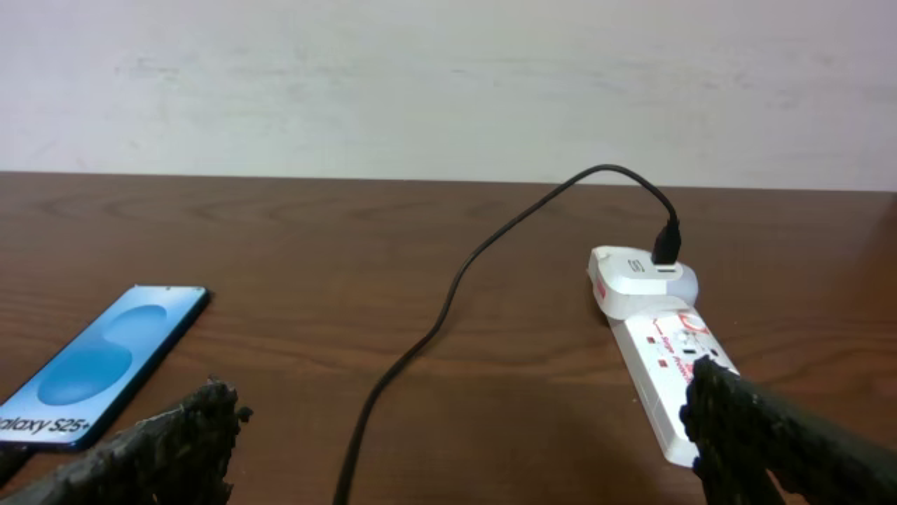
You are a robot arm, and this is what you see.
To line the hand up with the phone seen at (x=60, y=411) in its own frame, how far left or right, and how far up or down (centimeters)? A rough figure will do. Left by 24 centimeters / down by 14 centimeters.
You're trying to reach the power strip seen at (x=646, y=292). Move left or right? Right.
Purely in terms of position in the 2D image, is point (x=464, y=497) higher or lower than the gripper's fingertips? Lower.
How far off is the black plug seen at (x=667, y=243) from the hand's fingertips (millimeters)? 287 millimeters.
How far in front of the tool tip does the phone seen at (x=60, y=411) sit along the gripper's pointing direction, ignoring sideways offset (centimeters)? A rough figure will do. 14 centimeters.
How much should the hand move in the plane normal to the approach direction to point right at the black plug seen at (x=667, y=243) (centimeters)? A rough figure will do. Right by 16 centimeters / down by 6 centimeters.
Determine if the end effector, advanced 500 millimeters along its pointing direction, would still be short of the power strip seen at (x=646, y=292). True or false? False.
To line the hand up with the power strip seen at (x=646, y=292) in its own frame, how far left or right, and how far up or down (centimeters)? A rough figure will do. Right by 14 centimeters / down by 9 centimeters.
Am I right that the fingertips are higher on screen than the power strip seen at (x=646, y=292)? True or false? False.
